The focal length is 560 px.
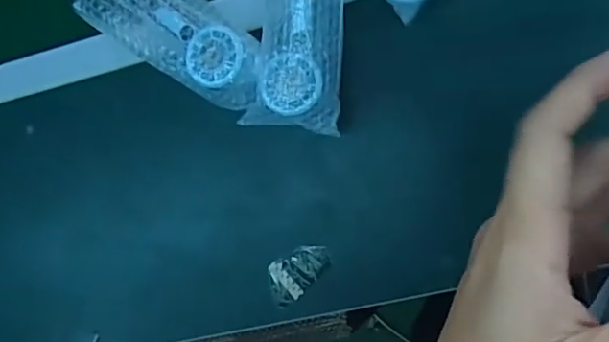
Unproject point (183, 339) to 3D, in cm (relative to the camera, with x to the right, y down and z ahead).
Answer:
(-13.3, 18.8, 64.4)

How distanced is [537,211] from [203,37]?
1.333 ft

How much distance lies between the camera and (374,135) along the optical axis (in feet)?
1.811

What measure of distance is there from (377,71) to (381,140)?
0.228 feet

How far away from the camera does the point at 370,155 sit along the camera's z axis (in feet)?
1.830

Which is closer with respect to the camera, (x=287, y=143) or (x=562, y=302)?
(x=562, y=302)

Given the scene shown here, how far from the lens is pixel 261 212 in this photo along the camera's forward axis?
597 millimetres

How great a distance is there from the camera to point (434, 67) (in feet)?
1.721

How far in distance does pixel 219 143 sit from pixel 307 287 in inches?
6.87

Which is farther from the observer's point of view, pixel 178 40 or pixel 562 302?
pixel 178 40

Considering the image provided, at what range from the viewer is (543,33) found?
0.489m

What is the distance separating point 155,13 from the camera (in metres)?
0.531

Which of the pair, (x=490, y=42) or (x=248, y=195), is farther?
(x=248, y=195)

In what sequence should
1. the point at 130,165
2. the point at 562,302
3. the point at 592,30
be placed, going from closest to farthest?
the point at 562,302 → the point at 592,30 → the point at 130,165

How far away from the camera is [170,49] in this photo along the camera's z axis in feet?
1.733

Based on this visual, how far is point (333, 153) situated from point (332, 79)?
0.085m

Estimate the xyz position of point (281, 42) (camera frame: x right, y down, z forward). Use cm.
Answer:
(-1.9, -11.2, 48.7)

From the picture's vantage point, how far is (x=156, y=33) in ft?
1.739

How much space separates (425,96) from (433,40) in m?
0.054

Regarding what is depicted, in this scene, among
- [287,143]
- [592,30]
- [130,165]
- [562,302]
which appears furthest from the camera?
[130,165]

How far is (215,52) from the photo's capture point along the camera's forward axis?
1.682 ft

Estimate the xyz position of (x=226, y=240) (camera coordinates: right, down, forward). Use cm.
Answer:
(-8.3, 7.6, 62.1)

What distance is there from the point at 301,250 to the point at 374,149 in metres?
0.126
